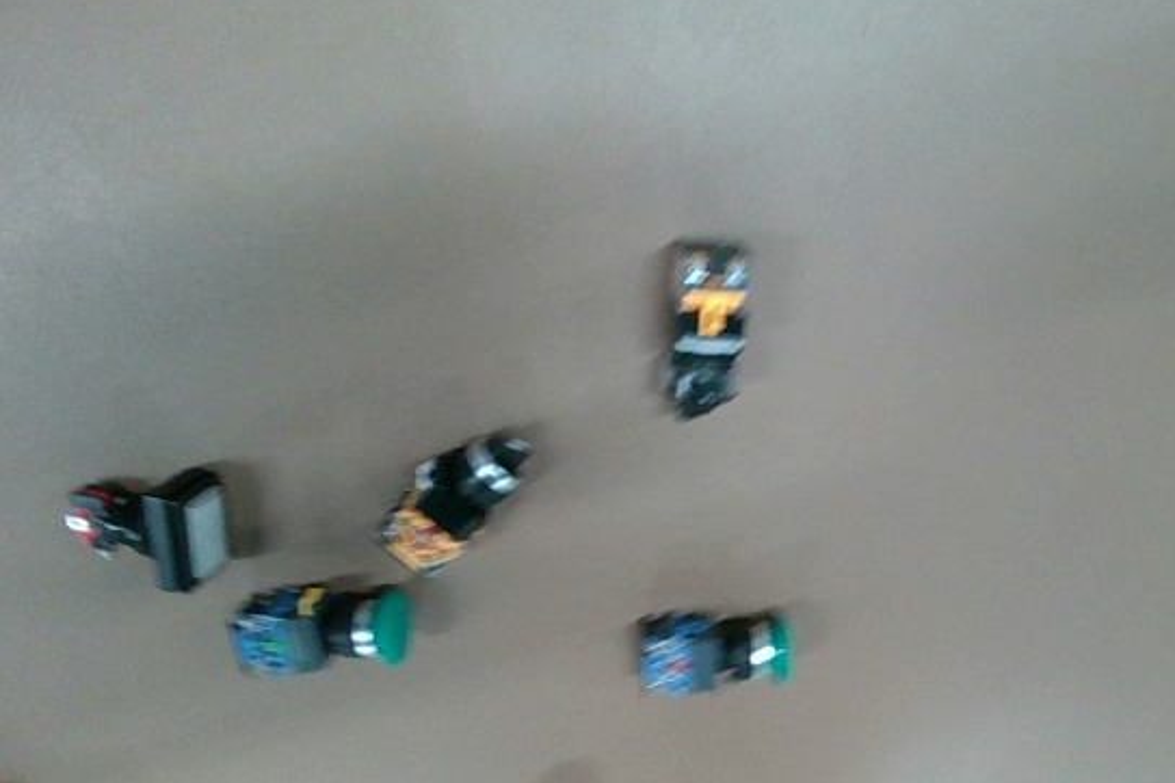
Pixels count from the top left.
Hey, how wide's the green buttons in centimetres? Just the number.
3.9
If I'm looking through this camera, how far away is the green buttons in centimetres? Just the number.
43.4
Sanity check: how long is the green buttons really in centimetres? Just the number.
8.1
